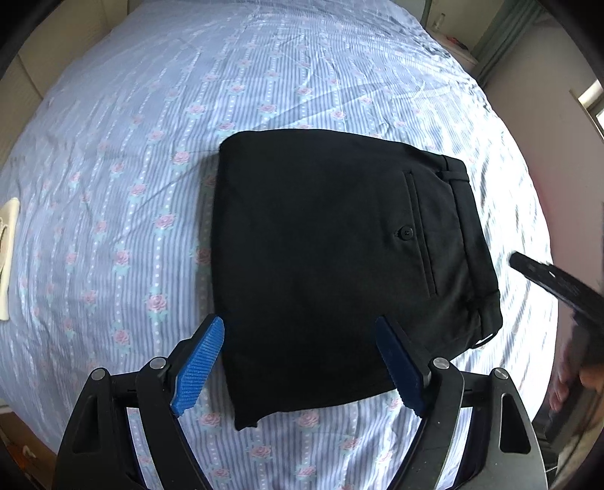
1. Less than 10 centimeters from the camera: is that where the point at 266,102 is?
no
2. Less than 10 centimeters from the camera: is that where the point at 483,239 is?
no
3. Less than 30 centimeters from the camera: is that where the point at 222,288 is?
yes
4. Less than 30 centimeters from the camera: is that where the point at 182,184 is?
yes
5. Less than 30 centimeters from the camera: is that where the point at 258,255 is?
yes
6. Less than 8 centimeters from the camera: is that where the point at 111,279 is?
no
